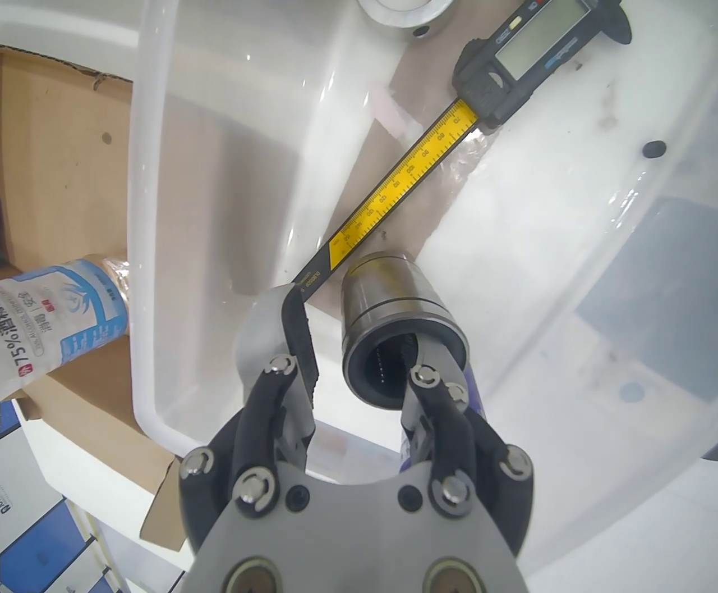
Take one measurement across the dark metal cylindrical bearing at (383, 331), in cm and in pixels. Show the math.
Real size ≈ 5.0 cm
Edges: (343, 357), (438, 297)
Size in pixels = √((438 − 343)² + (357 − 297)²) = 112 px
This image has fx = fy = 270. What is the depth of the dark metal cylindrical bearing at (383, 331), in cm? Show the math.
Distance = focal length × real size / size in pixels = 270 × 5.0 / 112 = 12.1 cm
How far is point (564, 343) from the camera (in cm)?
16.2
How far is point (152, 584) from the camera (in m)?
3.490
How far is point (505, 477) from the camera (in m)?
0.068
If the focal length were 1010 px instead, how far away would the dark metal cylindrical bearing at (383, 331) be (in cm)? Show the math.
Distance = focal length × real size / size in pixels = 1010 × 5.0 / 112 = 45.1 cm
